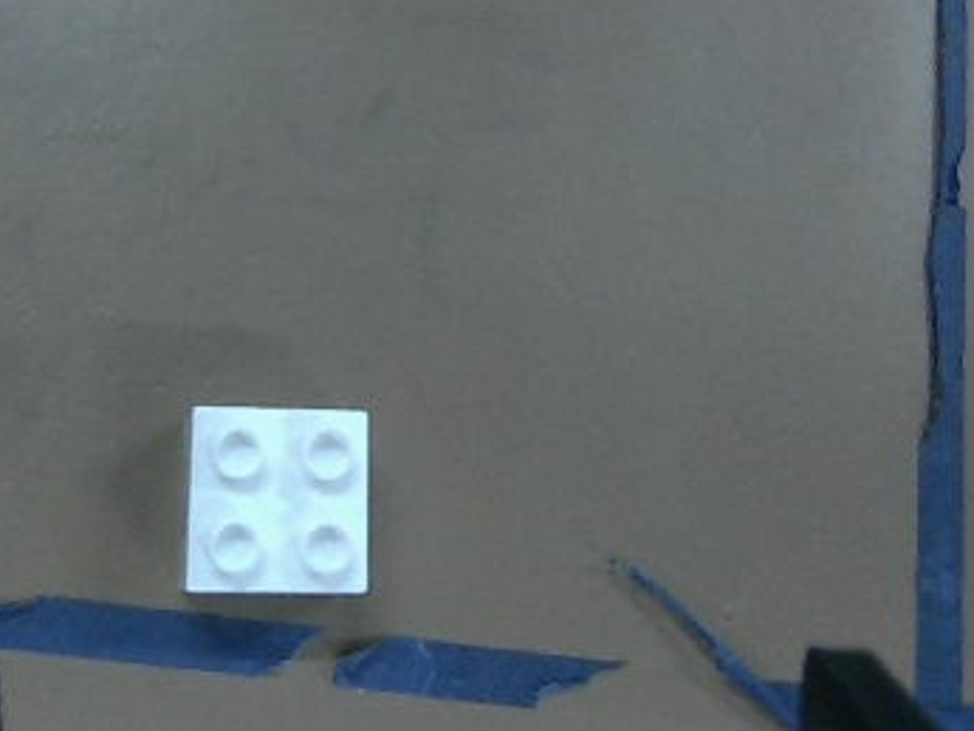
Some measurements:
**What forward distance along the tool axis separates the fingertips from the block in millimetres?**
72 millimetres or so.

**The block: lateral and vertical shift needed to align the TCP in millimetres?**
Just 15 millimetres left and 4 millimetres up.

